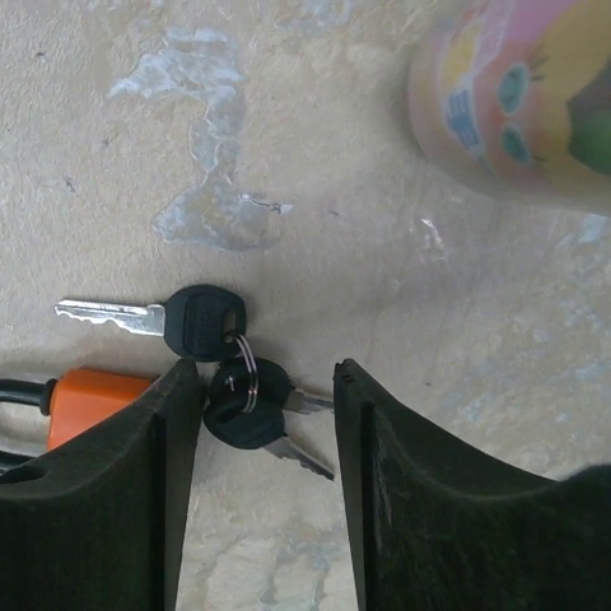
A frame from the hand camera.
If the padlock near 80,397 were turned to face toward the key near 196,327, which way would it face in the image, right or left? -> Right
Knock the key near 196,327 into the padlock near 80,397: which way does the padlock near 80,397 go on camera, left or right? -> Left
